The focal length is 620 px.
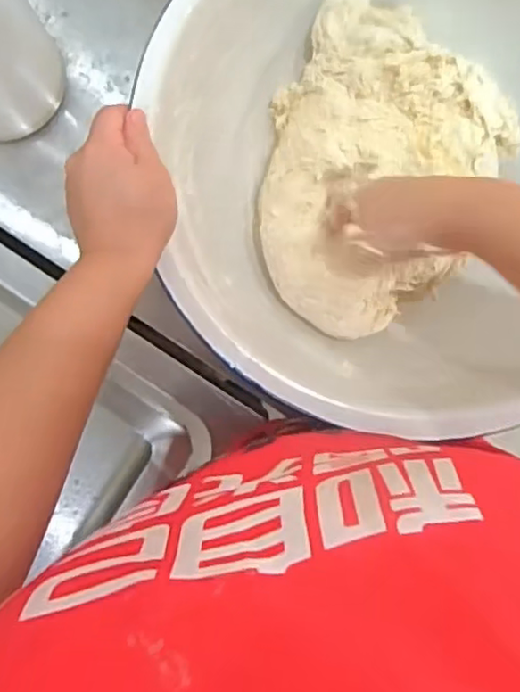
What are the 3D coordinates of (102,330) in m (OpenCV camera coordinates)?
(-0.092, -0.013, 0.364)

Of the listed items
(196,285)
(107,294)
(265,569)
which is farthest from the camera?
(196,285)

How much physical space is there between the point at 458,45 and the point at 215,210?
0.945ft

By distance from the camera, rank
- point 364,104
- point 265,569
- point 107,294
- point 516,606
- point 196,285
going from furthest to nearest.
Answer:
point 364,104 > point 196,285 > point 107,294 > point 265,569 > point 516,606

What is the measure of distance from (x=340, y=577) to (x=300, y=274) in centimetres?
30.4

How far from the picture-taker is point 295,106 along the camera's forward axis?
0.498 metres

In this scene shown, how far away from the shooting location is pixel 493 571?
0.189 metres

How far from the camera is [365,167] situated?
47.0 cm

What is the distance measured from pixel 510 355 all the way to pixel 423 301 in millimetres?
93

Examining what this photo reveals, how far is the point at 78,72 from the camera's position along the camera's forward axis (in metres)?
0.541

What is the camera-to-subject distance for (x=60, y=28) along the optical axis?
528mm

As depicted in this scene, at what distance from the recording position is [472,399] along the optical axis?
453mm

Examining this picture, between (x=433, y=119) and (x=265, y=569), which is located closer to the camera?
(x=265, y=569)

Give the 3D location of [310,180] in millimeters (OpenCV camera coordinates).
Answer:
(41, -135, 478)

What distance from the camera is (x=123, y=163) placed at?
1.242 ft

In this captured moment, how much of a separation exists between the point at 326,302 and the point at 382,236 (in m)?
0.098

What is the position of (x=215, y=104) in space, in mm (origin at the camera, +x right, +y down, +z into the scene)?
(-37, -200, 476)

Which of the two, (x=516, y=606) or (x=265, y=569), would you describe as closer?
(x=516, y=606)

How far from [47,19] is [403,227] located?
39.1 centimetres

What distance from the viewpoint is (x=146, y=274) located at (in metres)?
0.389

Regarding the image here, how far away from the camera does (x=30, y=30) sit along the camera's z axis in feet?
1.483

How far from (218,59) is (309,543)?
1.230 feet
